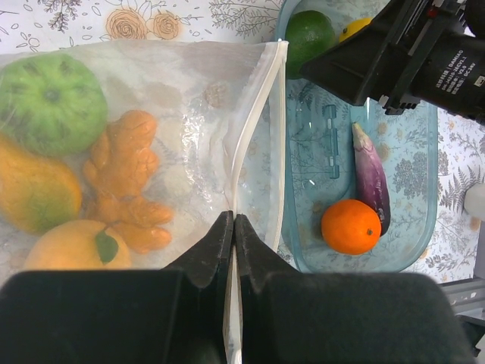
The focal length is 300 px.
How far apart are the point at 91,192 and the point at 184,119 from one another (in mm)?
126

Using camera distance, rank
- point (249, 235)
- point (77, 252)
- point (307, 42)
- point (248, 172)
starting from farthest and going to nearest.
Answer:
point (248, 172)
point (307, 42)
point (77, 252)
point (249, 235)

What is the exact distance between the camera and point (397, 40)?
0.23 meters

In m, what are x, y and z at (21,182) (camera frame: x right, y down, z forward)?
(-0.165, -0.002, 0.225)

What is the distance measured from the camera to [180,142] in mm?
332

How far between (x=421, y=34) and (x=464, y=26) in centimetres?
5.3

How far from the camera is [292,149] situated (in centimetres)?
40.1

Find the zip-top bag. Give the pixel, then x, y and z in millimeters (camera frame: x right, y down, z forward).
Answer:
[189,114], at (-53, -79, 335)

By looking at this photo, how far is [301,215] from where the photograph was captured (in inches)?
16.47

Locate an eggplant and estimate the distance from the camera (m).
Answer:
(369, 174), 0.427 m

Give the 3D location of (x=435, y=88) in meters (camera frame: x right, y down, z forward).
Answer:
(0.164, -0.079, 0.241)

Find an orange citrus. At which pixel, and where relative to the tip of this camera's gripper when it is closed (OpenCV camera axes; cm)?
(71, 246), offset (-12.2, 2.8, 7.1)

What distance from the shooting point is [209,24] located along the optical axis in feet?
1.10

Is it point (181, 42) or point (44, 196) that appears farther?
point (181, 42)

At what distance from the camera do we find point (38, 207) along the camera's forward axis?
23.3 centimetres

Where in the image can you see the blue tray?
[413,174]

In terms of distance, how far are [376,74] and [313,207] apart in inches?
8.68

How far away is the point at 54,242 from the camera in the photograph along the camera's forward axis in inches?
8.68

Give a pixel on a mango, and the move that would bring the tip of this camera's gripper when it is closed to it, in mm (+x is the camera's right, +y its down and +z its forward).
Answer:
[34, 189], offset (-156, -15, 80)

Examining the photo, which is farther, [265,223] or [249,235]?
[265,223]

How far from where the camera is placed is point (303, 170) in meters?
0.41

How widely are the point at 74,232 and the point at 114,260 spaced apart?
0.04m

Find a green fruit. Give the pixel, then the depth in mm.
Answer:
[49, 103], 227 mm
